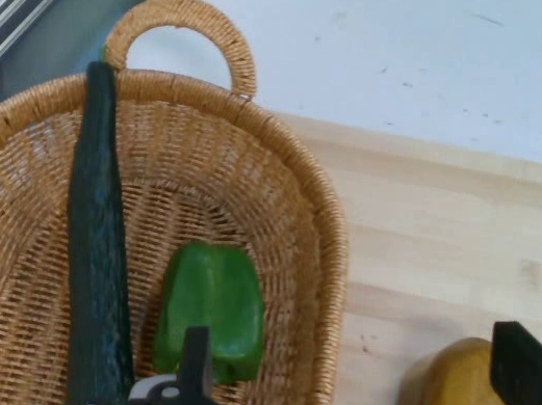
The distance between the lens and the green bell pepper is 37 cm.
